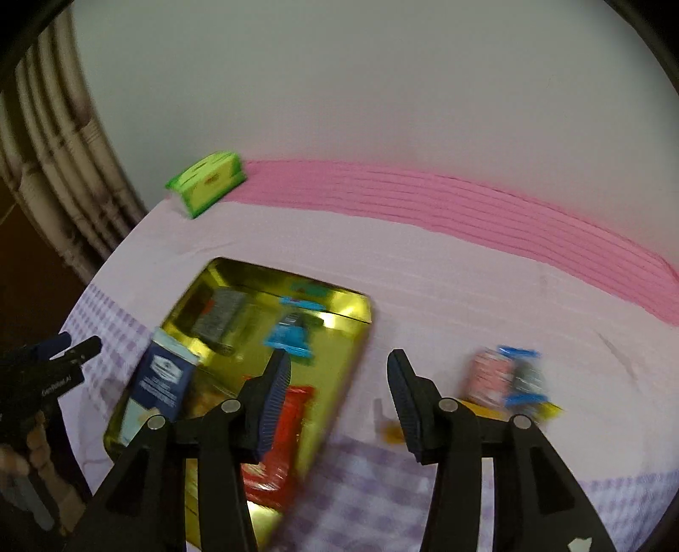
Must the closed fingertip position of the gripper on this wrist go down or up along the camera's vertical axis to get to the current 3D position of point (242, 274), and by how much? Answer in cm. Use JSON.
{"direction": "up", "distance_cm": 5.2}

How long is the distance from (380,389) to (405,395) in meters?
0.128

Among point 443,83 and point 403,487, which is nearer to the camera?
point 403,487

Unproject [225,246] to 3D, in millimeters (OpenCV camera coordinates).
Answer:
(-154, -59, 338)

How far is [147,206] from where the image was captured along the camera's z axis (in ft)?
2.808

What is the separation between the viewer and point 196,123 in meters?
0.460

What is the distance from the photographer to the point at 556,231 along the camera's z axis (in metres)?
0.278

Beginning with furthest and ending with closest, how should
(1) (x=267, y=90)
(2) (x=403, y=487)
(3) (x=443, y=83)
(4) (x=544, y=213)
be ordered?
(1) (x=267, y=90) → (4) (x=544, y=213) → (3) (x=443, y=83) → (2) (x=403, y=487)

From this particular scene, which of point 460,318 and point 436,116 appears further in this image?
point 436,116

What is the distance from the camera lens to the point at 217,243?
0.344 metres

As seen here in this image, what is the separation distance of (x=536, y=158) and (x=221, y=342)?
47.8cm

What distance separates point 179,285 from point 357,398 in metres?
0.266

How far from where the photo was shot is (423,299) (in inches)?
9.84

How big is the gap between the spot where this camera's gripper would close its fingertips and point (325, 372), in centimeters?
9.6

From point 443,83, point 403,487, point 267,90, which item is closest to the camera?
point 403,487

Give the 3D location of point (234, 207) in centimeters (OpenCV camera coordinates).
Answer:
(-17.1, -13.6, 39.7)

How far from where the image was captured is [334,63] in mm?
291

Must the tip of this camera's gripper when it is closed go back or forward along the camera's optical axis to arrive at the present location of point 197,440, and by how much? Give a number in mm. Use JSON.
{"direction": "back", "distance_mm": 67}

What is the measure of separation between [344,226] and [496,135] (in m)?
0.270

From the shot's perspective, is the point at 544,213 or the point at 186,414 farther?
the point at 544,213

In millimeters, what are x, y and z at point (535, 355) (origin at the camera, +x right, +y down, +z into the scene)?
(188, 63, 191)

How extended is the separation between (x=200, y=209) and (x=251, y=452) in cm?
44.2

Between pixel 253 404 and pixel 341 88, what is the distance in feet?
1.421

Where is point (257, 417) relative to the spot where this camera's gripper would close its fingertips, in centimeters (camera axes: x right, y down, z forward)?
(-2.6, 0.3, -5.7)

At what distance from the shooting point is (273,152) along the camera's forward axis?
1.551ft

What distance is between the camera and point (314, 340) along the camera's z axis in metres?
0.238

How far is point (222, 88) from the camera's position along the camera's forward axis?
14.73 inches
